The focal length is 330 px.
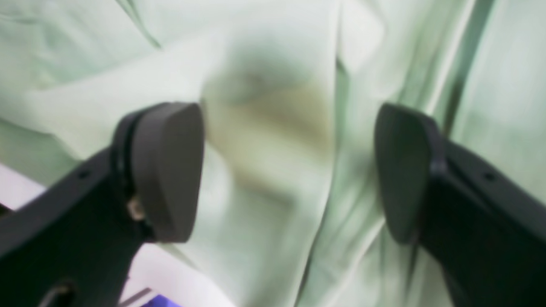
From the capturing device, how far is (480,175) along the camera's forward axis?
0.225ft

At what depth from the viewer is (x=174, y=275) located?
0.21 meters

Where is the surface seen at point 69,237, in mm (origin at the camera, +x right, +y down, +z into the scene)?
(-40, 16, 67)

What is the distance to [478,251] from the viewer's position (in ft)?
0.21

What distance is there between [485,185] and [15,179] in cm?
28.3

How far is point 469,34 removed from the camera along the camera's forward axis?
0.374ft

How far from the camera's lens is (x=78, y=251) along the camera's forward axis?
69mm

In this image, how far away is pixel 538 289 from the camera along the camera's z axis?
0.05 metres

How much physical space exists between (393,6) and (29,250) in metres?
0.13

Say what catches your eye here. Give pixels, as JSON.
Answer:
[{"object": "T-shirt", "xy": [274, 35]}]

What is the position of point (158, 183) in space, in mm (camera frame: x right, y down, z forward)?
(-27, 7, 80)

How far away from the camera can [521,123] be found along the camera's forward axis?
101mm

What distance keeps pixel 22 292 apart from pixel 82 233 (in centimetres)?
1.4

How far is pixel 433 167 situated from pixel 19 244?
81 millimetres

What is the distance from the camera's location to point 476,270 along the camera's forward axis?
0.220ft
